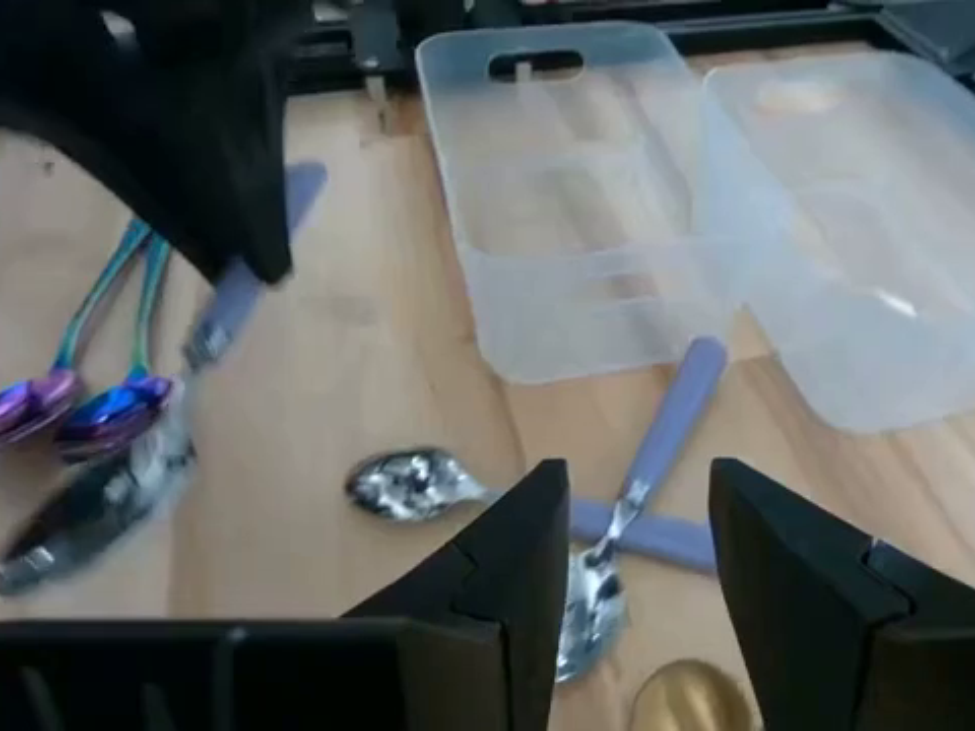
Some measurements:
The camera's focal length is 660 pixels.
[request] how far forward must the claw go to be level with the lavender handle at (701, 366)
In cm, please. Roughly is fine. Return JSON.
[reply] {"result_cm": 20}
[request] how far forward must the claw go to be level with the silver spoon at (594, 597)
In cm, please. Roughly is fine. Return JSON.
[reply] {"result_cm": 10}
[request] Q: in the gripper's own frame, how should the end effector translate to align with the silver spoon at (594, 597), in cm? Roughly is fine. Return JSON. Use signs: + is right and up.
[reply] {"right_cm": -1, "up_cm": -11}
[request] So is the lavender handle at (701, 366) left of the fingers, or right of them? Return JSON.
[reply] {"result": "right"}
